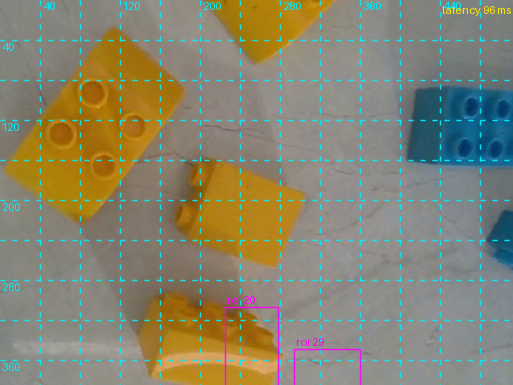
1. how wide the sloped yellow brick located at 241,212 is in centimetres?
4.2 cm
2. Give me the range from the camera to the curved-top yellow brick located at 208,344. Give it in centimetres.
16.1 cm
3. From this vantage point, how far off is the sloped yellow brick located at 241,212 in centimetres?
17.1 cm
